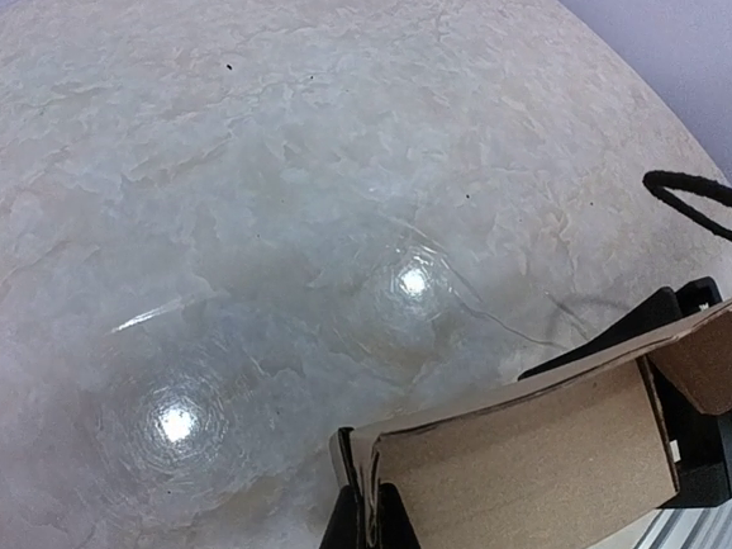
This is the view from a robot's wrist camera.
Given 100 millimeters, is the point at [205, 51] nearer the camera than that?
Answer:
no
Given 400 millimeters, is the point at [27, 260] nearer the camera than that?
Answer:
yes
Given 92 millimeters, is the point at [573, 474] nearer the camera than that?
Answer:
no
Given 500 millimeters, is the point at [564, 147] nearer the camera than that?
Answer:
yes
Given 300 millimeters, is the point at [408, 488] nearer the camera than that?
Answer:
yes
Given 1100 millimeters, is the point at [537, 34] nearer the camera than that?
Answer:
yes
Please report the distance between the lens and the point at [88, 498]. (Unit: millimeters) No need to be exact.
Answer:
The camera is 171 millimeters from the point at [88, 498].
